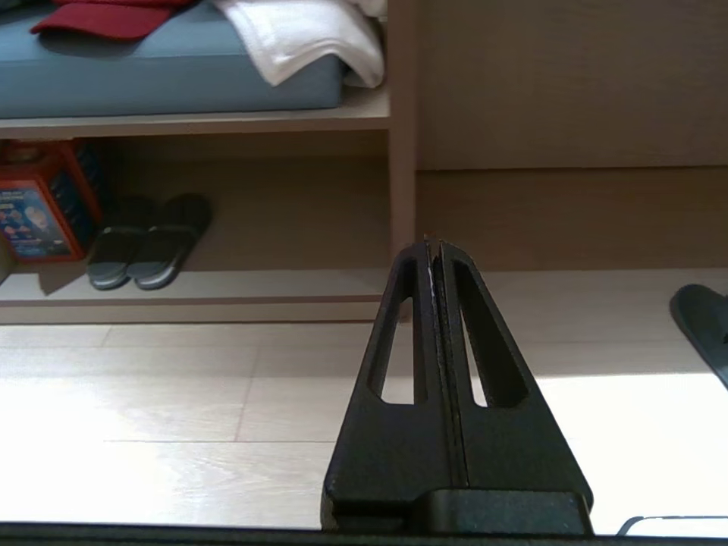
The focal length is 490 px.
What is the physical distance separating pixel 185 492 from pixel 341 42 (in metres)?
0.69

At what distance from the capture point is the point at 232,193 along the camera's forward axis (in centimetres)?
119.4

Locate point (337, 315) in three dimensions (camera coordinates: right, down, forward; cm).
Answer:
(-5.1, 8.2, 96.9)

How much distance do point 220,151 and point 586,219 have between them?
36.62 inches

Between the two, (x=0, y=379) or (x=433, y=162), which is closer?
(x=0, y=379)

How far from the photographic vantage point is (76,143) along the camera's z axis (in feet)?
3.42

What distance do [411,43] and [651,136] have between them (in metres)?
0.92

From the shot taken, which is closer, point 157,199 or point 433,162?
point 157,199

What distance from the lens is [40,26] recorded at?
65.9cm

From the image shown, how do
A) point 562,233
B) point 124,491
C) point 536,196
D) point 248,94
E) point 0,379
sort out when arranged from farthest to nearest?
point 536,196 → point 562,233 → point 0,379 → point 124,491 → point 248,94

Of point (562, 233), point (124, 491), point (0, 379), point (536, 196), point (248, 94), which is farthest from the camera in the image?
point (536, 196)

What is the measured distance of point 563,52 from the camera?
1.11m

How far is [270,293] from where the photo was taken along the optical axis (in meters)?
0.95

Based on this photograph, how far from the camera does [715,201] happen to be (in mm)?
1166

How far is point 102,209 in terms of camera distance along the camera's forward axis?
3.661ft

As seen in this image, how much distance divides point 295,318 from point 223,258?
0.20 m

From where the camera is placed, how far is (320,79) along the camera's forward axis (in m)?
0.68

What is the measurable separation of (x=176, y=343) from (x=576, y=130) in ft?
3.49

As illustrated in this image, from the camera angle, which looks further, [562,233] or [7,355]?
[562,233]

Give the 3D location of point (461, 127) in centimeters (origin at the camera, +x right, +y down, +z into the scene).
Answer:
(24.8, -36.9, 124.6)

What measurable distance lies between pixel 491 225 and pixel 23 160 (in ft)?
3.22

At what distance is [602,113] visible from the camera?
1.19 m

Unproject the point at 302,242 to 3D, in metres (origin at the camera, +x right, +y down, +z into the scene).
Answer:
(-0.128, -0.065, 1.053)
